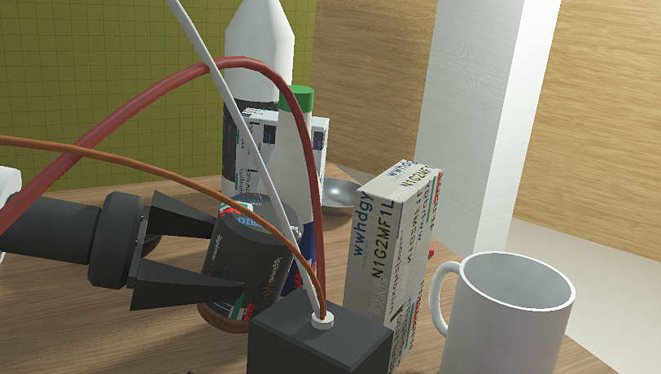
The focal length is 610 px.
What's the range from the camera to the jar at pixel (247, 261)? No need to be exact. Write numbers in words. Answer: Four hundred seventy-three millimetres.
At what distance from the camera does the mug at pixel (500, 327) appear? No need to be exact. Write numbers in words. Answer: Four hundred sixty millimetres.
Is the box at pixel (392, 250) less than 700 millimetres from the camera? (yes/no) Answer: Yes.
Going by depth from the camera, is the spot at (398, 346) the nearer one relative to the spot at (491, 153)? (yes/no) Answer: Yes.
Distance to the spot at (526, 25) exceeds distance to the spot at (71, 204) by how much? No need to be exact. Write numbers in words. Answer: One thousand two hundred eight millimetres.
